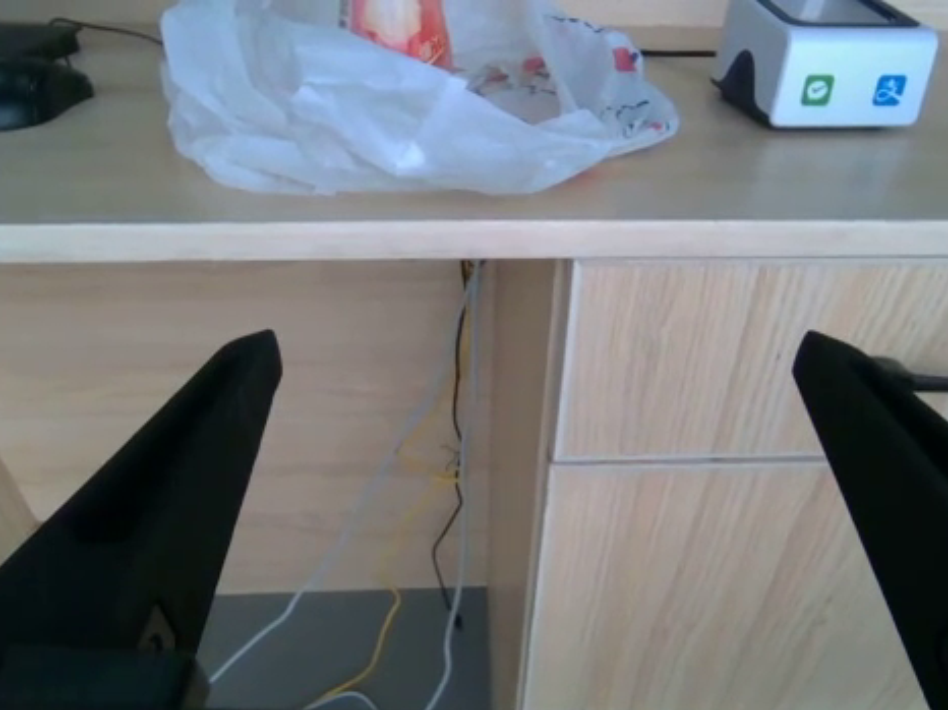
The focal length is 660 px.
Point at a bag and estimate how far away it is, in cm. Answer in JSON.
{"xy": [312, 112], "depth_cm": 25.7}
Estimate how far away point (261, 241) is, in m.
0.320
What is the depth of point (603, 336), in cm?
36.9
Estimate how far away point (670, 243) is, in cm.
33.1
